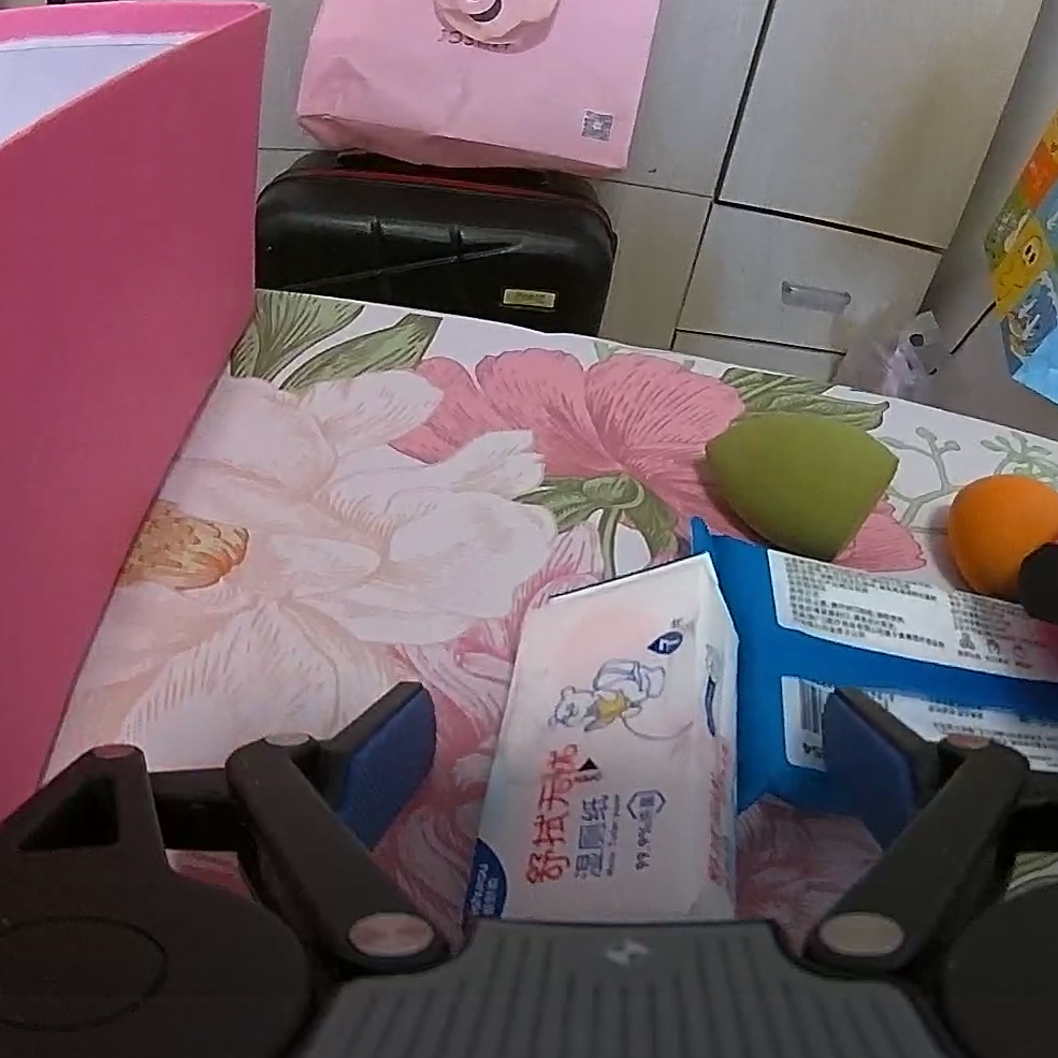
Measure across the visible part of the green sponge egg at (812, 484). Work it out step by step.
Physical size ≈ 4.6 cm
Edges: (730, 427), (864, 520)
Size in the image = √((864 − 730)² + (520 − 427)²) = 163 px
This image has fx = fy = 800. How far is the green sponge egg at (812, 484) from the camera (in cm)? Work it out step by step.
Depth = focal length × physical size ÷ size in the image = 800 × 4.6 ÷ 163 = 22.6 cm
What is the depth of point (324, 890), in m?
0.064
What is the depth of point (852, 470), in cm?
21.0
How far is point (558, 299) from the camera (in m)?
0.711
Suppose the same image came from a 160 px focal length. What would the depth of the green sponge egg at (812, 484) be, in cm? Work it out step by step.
Depth = focal length × physical size ÷ size in the image = 160 × 4.6 ÷ 163 = 4.5 cm
